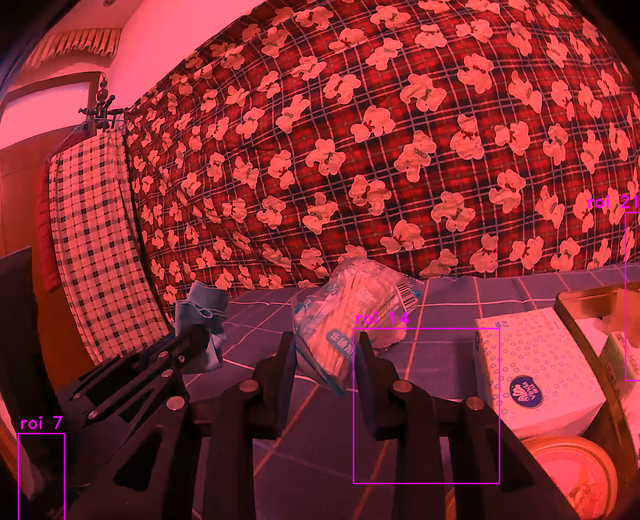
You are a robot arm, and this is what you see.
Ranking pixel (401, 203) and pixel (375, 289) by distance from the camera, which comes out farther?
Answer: Pixel (401, 203).
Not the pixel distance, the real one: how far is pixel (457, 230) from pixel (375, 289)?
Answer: 0.329m.
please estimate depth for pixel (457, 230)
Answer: 0.369m.
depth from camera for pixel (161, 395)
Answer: 0.084m.
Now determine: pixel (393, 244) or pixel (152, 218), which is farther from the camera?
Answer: Pixel (152, 218).
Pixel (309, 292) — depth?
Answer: 0.516m.
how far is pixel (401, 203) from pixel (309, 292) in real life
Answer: 0.259m.
